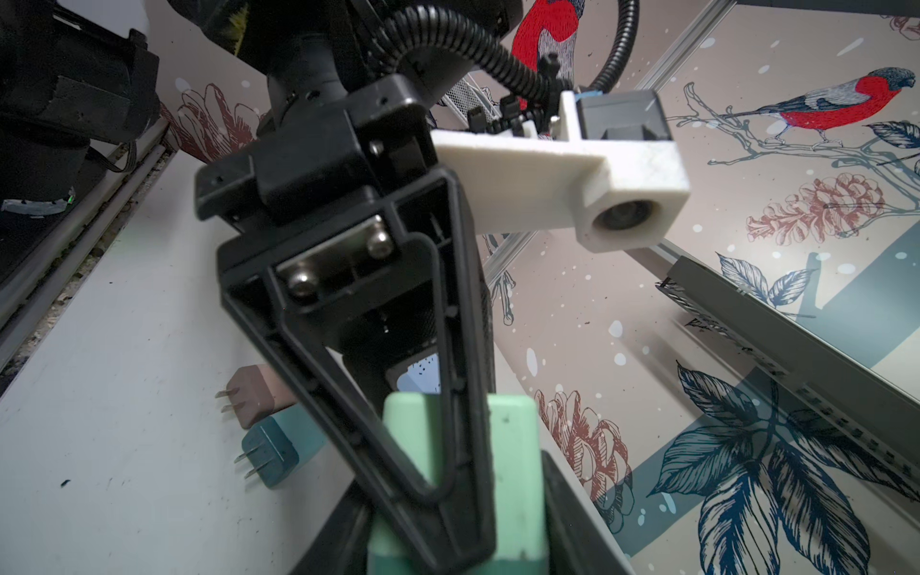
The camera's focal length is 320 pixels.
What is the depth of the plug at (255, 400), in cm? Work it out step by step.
True span ≈ 4.3 cm
Endpoints: (239, 369), (265, 417)
Span in the image = √((265 − 239)² + (417 − 369)²) = 55 px
Depth = focal length × true span / span in the image = 320 × 4.3 / 55 = 25.0 cm
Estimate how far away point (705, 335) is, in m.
0.591
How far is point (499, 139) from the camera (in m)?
0.104
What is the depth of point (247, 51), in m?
0.149
